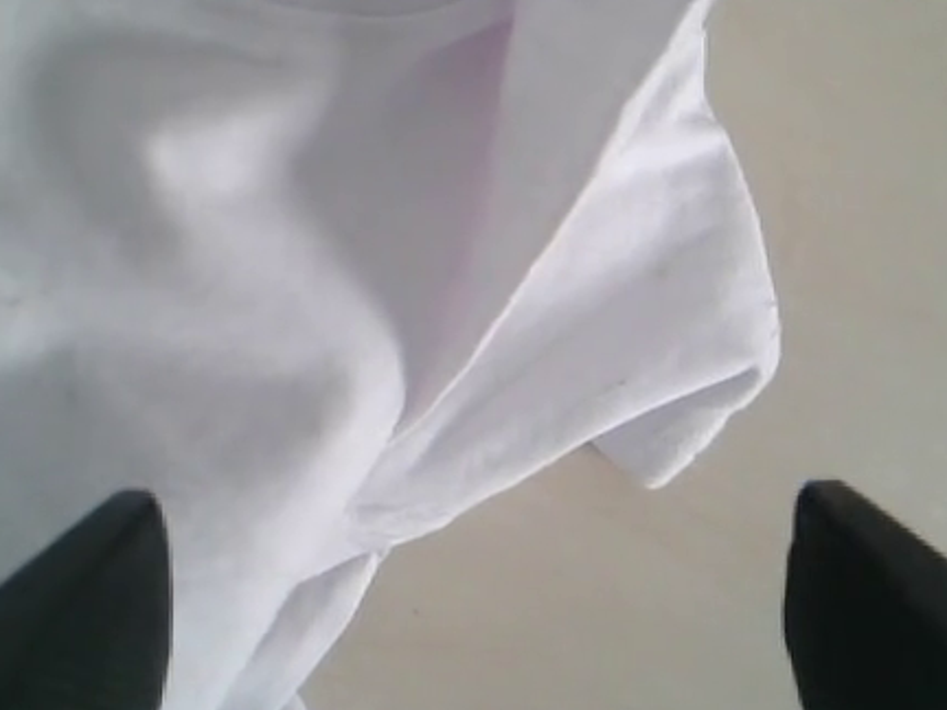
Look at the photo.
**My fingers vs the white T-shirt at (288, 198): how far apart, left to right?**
4.6cm left

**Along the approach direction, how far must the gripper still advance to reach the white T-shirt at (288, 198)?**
14.4cm

